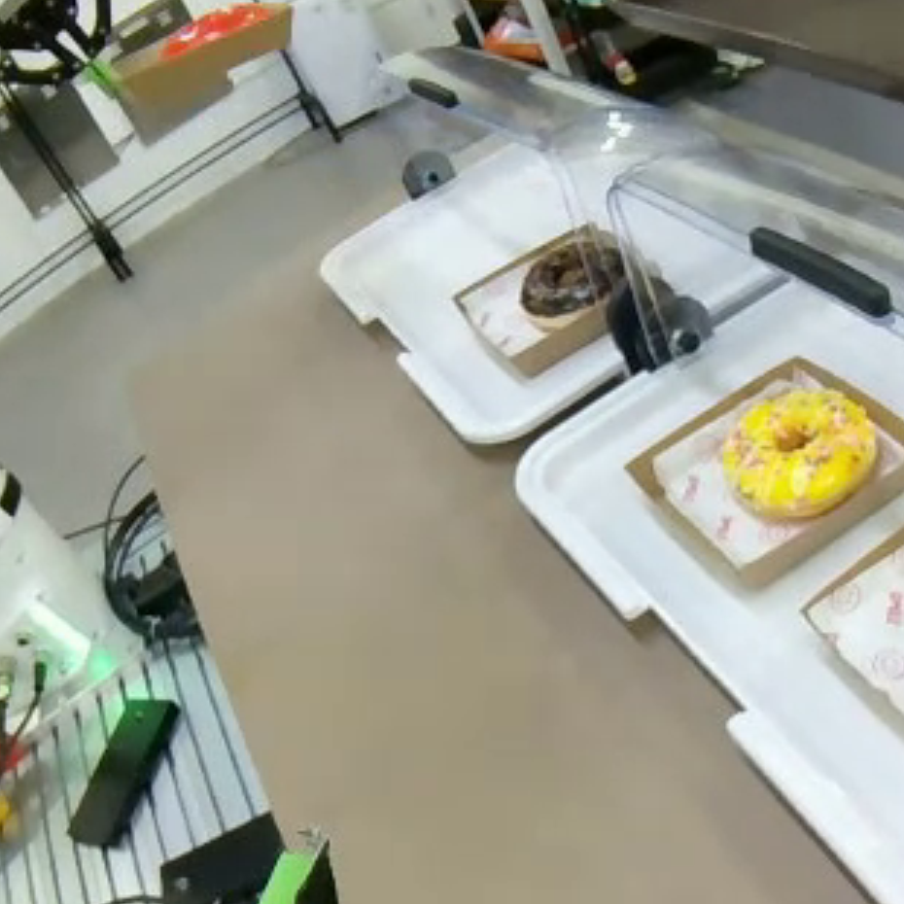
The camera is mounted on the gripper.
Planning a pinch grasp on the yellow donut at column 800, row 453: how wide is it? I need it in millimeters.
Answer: about 91 mm
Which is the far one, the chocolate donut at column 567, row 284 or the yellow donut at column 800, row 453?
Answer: the chocolate donut
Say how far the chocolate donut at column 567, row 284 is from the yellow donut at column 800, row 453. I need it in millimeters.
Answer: about 313 mm
